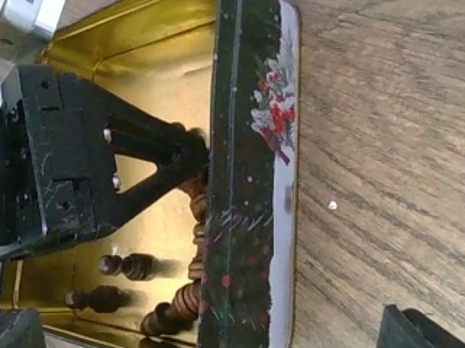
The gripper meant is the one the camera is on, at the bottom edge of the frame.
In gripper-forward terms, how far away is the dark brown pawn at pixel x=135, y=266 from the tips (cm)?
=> Approximately 17.6 centimeters.
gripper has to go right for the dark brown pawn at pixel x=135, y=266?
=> No.
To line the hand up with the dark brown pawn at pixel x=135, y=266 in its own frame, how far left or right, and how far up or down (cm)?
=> 4.0 centimeters to the left, 12.0 centimeters down.
